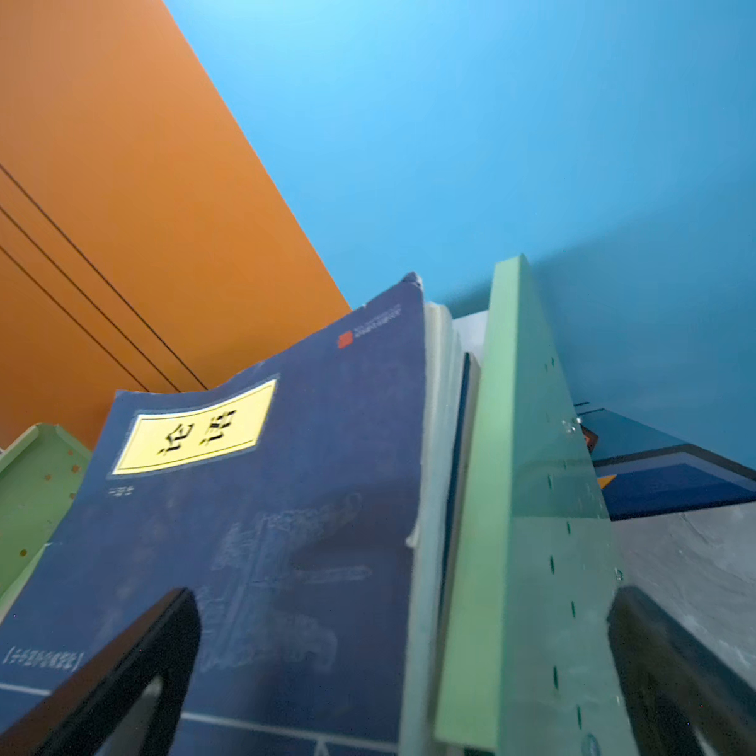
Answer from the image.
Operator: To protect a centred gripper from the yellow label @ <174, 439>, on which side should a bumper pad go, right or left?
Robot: left
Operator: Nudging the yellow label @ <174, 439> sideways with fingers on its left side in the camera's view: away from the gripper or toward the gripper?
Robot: toward the gripper
